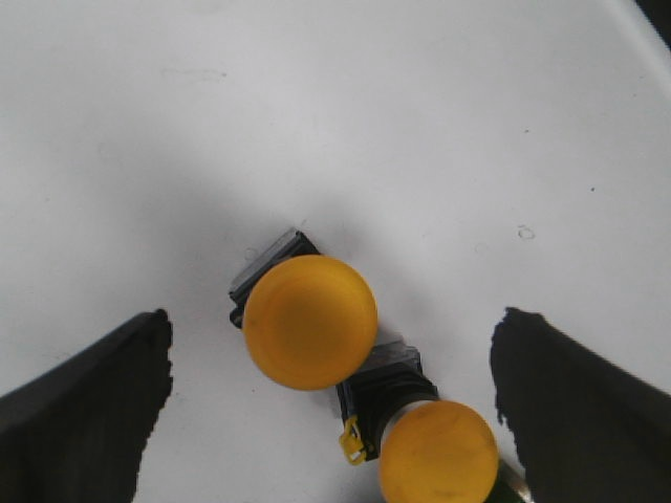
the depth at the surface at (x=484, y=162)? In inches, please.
9.3 inches

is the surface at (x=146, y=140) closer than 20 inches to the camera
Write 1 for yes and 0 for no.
1

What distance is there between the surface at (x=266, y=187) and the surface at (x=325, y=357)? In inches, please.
3.6 inches

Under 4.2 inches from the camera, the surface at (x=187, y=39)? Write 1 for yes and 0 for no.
0

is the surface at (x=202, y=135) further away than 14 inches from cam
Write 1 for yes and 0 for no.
0

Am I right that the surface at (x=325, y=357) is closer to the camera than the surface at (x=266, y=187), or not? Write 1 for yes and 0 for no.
1

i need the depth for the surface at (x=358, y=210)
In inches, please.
8.9 inches

